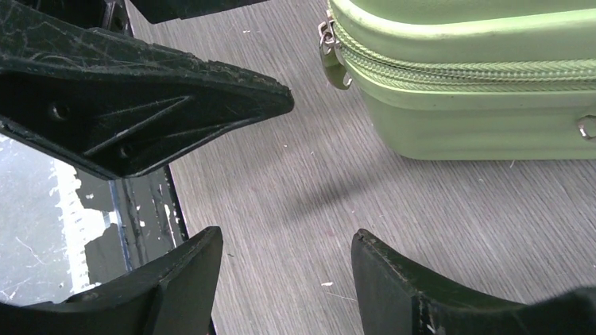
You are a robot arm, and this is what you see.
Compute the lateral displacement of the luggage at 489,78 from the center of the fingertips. That's 6.5cm right.
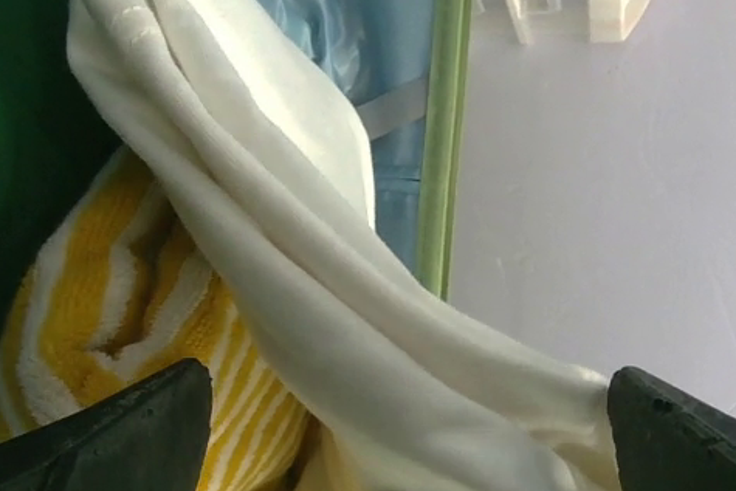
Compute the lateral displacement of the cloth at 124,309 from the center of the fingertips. That's 6.3cm left.
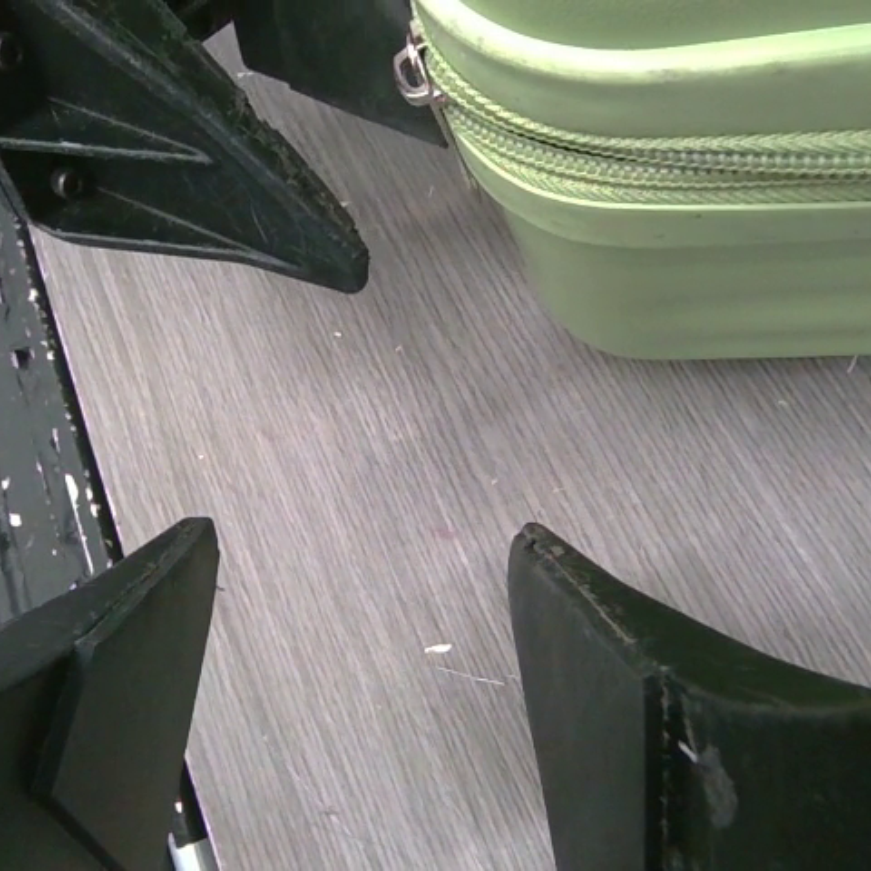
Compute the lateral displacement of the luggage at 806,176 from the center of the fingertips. That's 6.3cm right.
